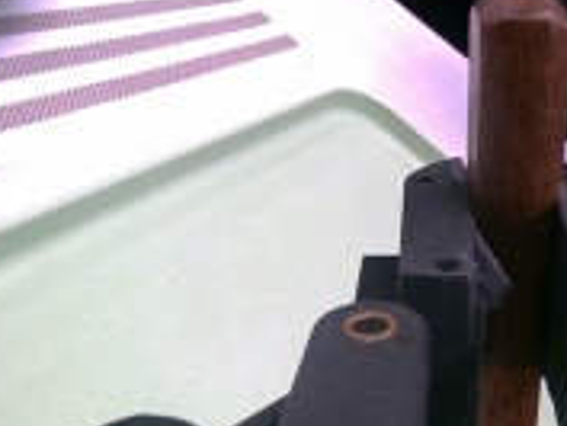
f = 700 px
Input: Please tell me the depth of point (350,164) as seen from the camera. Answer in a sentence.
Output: The depth of point (350,164) is 362 millimetres.
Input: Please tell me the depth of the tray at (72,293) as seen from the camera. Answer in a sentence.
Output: The depth of the tray at (72,293) is 228 millimetres.
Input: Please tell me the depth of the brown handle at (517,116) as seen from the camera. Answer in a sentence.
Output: The depth of the brown handle at (517,116) is 85 millimetres.
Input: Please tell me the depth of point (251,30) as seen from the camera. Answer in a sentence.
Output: The depth of point (251,30) is 425 millimetres.
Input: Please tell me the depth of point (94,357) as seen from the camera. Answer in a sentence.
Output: The depth of point (94,357) is 215 millimetres.
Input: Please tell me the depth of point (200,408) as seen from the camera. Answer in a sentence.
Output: The depth of point (200,408) is 219 millimetres.
